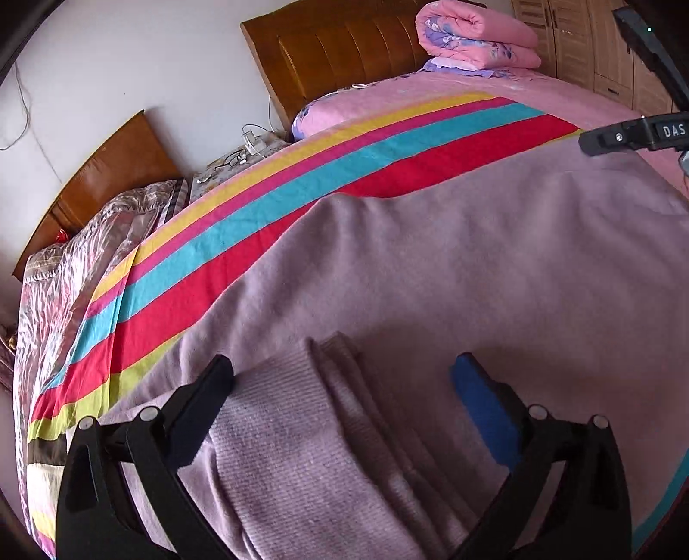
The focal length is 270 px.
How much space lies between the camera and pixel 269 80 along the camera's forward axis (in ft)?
3.241

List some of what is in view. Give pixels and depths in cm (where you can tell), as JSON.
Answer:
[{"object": "folded pink quilt", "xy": [473, 34]}, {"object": "mauve knit pants", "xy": [452, 267], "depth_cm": 13.3}, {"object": "wooden headboard", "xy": [344, 47]}, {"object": "striped blanket", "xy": [267, 206], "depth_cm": 26.0}]

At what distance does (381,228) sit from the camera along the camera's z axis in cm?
16.6

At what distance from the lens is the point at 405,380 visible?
0.108m

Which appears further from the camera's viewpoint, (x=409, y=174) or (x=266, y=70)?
(x=266, y=70)

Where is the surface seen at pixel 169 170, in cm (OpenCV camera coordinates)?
(-91.7, -59.0, 109.2)

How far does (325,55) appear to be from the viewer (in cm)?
94.9

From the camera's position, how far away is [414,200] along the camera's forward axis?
178mm

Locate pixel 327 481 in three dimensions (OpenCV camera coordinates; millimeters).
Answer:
(-6, 83, 88)

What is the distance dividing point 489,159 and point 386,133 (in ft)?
0.457

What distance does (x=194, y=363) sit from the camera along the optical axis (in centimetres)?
13.8

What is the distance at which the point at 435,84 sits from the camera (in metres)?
0.830

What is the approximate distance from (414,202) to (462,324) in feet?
0.323

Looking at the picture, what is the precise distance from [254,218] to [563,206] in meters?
0.270

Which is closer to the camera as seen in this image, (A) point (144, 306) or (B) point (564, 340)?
(B) point (564, 340)

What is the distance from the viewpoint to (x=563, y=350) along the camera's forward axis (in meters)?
0.087

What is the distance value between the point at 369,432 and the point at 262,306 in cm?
9.2

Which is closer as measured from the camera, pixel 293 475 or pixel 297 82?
pixel 293 475
